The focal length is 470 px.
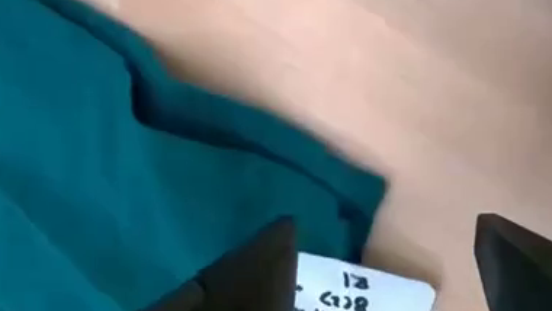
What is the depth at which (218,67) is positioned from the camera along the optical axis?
162 millimetres

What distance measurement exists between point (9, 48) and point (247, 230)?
5.58 inches

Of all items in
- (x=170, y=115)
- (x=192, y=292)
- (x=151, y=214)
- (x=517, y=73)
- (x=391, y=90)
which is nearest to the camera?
(x=192, y=292)

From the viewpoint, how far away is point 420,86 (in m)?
0.12

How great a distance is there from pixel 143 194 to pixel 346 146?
0.10 m

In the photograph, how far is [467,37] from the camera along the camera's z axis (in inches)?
4.29

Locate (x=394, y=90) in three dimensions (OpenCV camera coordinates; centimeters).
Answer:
(3.2, -1.8, 12.5)

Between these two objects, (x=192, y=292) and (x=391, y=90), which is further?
(x=391, y=90)

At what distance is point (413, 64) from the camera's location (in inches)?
4.71

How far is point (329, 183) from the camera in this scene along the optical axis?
14.7cm

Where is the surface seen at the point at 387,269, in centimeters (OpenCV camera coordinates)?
(3.5, 3.6, 14.6)

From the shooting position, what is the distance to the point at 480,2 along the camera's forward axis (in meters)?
0.10

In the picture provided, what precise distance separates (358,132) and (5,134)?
199mm

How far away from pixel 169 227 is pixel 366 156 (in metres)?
0.10

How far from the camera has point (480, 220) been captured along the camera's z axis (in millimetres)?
101

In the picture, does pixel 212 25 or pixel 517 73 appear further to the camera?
pixel 212 25

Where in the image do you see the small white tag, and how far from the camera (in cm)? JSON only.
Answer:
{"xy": [362, 310], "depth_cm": 14.2}

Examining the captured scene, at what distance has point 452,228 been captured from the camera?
0.13 meters
